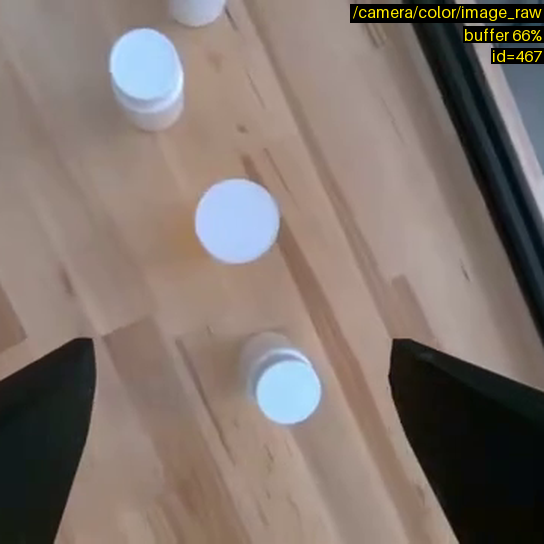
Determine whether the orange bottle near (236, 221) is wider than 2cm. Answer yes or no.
Yes
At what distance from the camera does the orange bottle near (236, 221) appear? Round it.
26cm
